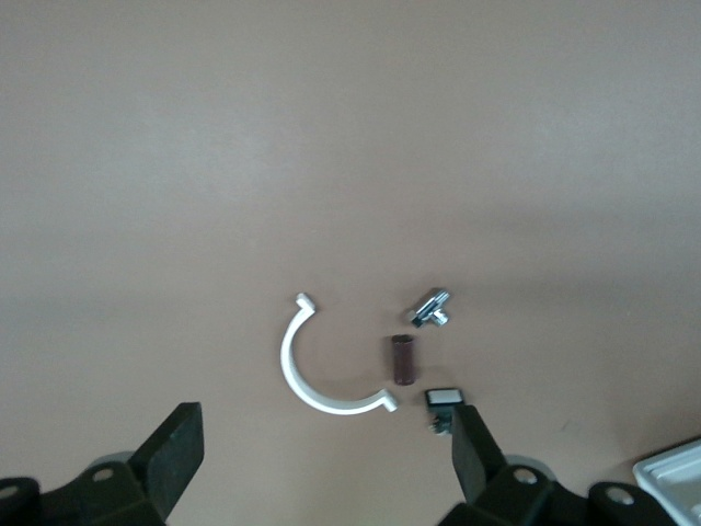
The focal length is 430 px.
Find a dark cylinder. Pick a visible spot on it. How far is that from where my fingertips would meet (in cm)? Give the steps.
Where the fingertips would meet: pixel (327, 428), depth ≈ 16.4 cm
Dark cylinder: pixel (402, 342), depth ≈ 54.5 cm
Forward = object depth - fingertip depth = 54.5 - 16.4 = 38.1 cm
Right of the fingertips ≈ 7.2 cm
Down from the fingertips ≈ 3.3 cm
Total distance = sqrt(forward^2 + right^2 + down^2) = sqrt(38.1^2 + 7.2^2 + 3.3^2) = 38.9 cm
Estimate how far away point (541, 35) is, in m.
0.491
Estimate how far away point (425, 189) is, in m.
0.530
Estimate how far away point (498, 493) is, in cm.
10.0
